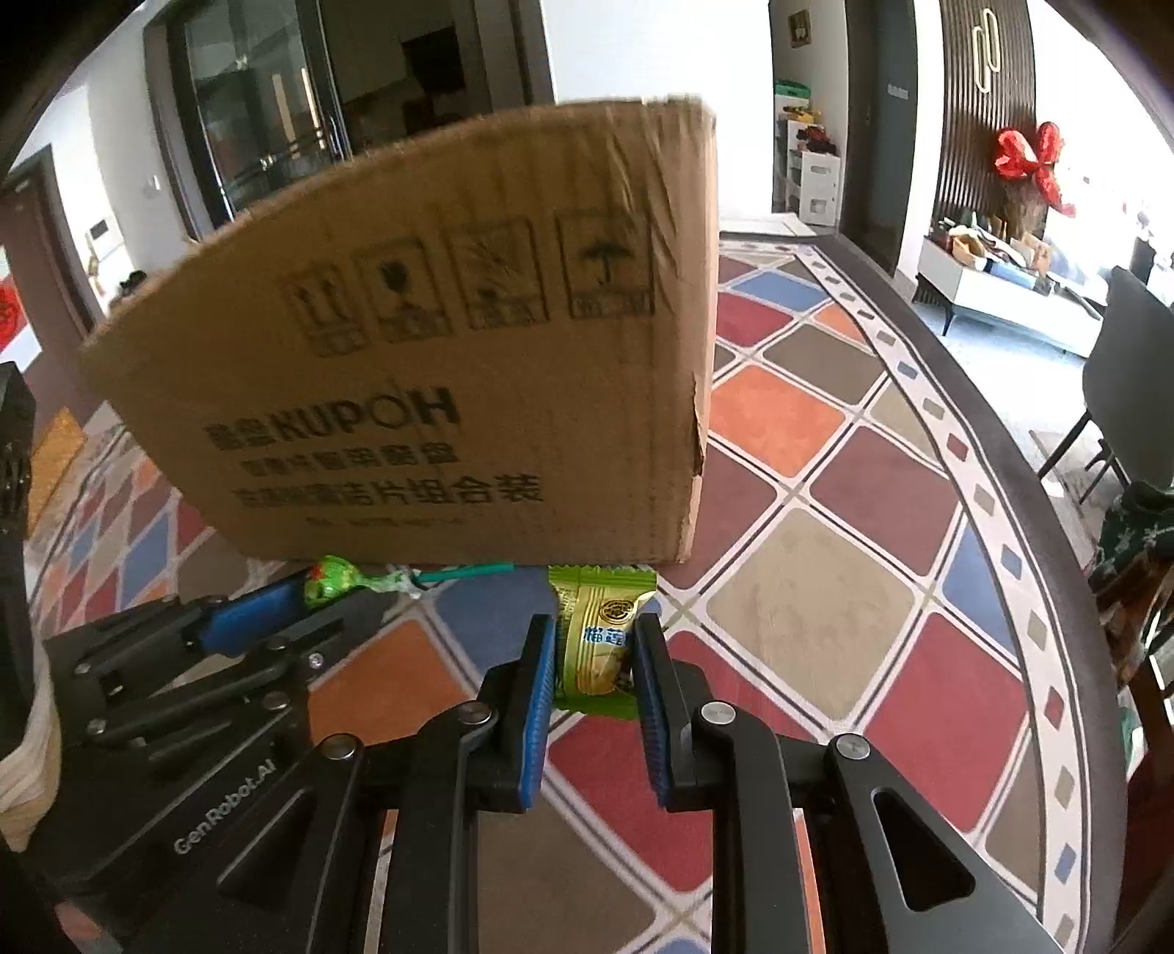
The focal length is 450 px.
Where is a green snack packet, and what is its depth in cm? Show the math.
Position in the image: (601, 601)
Edges: (600, 714), (602, 567)
Size in the image = √((602 − 600)² + (714 − 567)²) = 147 px
Real size ≈ 4.0 cm
Distance = focal length × real size ÷ size in the image = 450 × 4.0 ÷ 147 = 12.2 cm
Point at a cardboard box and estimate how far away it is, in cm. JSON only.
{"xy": [450, 349], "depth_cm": 9.2}
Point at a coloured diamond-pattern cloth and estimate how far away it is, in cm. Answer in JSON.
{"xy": [853, 584], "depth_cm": 15.6}
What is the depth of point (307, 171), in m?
1.036
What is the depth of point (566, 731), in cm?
13.5
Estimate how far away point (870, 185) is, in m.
2.050
